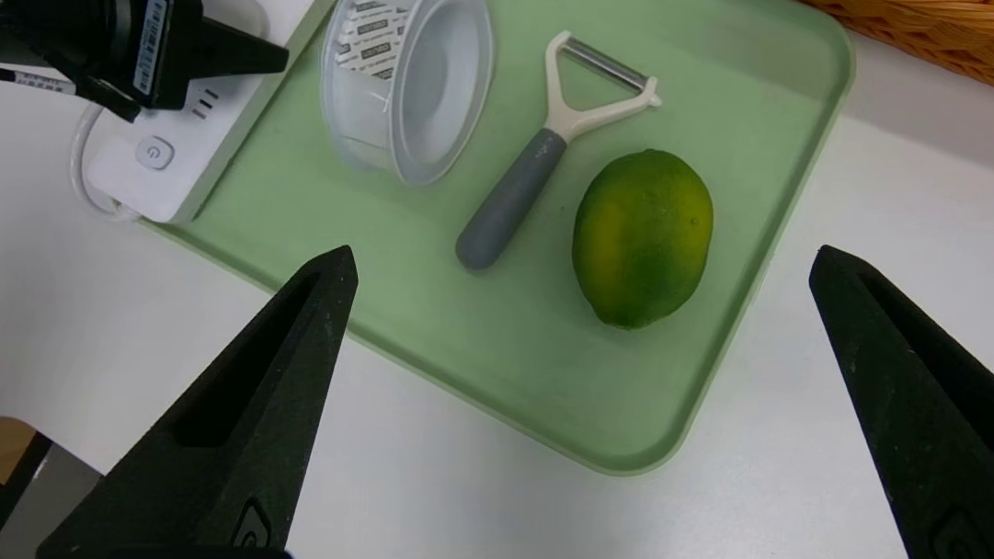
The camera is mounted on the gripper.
How wide is the green fruit where the fingers would close on it (centimetres)? Round it. Spell it out.
six centimetres
Say the depth of the green tray. Answer in centimetres. Round it. Spell it out.
thirty-one centimetres
Distance of the green fruit from the lens (centimetres)? Round it. Spell it out.
twenty-six centimetres
What is the Euclidean distance between the green tray at [592, 385] and the green fruit at [645, 211] (centimetres)? Round it. Spell it out.
ten centimetres
